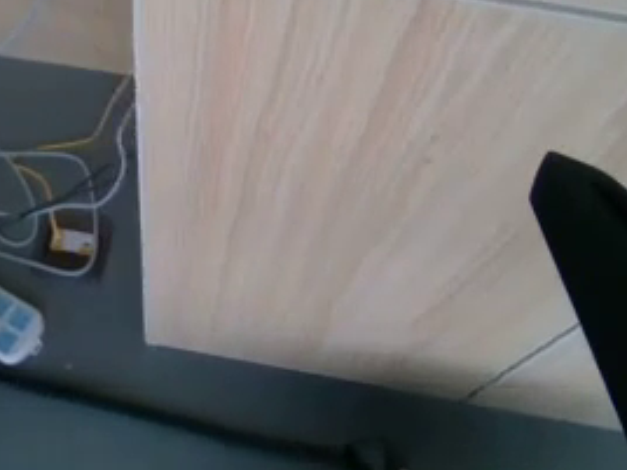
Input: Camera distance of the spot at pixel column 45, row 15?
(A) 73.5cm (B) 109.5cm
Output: (B)
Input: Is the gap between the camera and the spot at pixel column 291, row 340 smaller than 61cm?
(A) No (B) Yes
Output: (A)
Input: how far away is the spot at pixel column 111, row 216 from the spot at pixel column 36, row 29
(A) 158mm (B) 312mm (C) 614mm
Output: (B)
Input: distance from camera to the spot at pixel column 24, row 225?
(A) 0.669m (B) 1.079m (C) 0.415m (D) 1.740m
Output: (B)
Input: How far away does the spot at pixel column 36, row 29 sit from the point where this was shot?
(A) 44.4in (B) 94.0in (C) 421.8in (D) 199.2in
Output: (A)
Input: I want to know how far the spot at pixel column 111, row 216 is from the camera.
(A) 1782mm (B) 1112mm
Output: (B)
